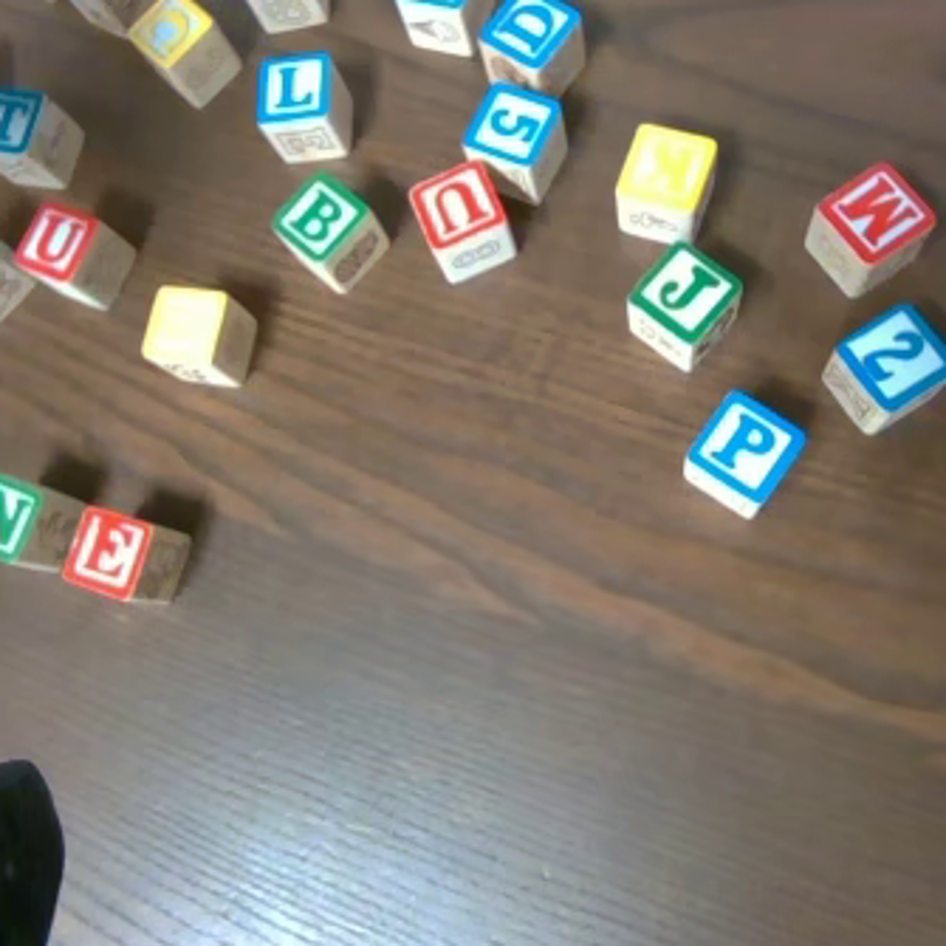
Measured across, the yellow-faced cube at (201, 328) comes to 4.1cm.
The yellow block at (665, 179) is approximately 3.1cm in width.
The yellow-faced cube at (201, 328) lies at a distance from the yellow block at (665, 179) of about 18.3cm.
From the look of it, the yellow block at (665, 179) is 33.3cm from the camera.
